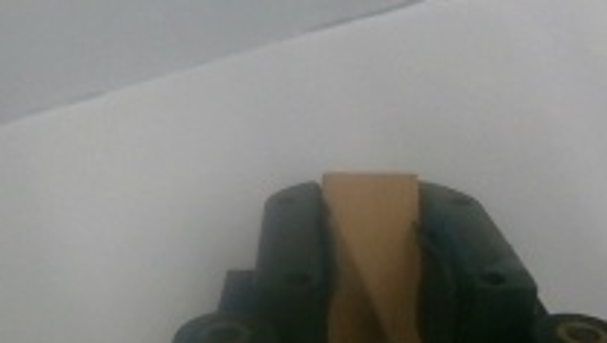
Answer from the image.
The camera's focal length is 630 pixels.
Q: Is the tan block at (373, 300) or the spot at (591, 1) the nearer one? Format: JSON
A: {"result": "tan block at (373, 300)"}
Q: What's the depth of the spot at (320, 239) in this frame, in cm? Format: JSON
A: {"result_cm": 9.0}
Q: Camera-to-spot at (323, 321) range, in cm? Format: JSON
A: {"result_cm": 7.8}
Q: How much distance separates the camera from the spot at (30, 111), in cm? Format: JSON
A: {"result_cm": 12.8}
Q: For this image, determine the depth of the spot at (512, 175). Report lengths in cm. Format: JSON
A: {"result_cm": 12.3}
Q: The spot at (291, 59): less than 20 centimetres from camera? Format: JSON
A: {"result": true}
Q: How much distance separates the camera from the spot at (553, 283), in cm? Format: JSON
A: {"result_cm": 11.4}
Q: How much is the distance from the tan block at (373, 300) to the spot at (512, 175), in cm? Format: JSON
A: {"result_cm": 4.7}
